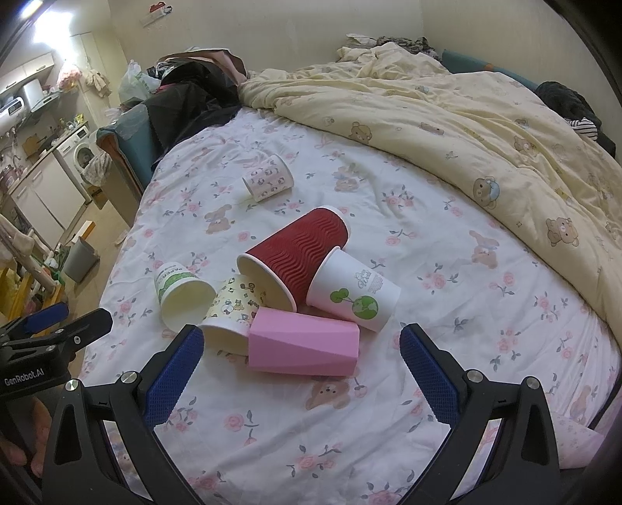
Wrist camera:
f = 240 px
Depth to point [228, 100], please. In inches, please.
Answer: 36
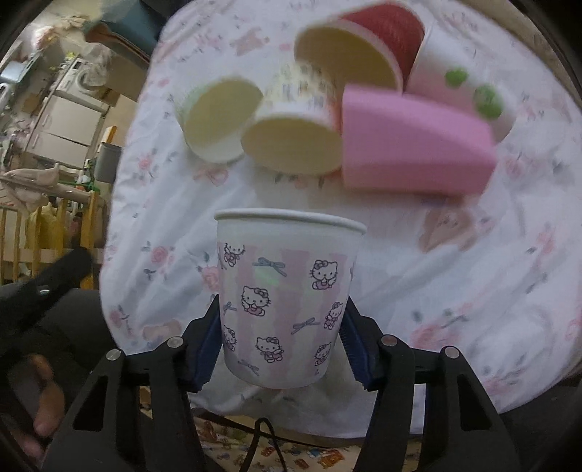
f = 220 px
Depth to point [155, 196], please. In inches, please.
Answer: 8
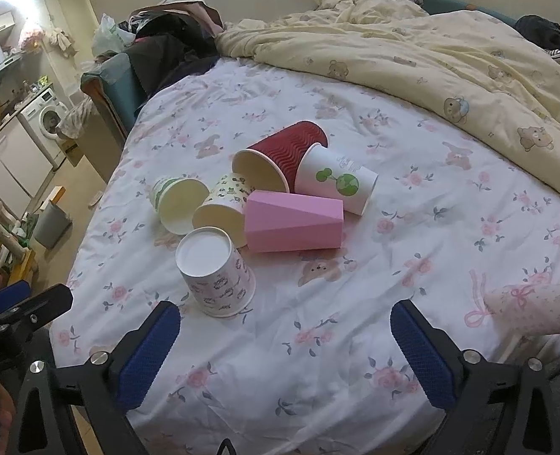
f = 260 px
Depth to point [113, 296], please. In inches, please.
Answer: 11
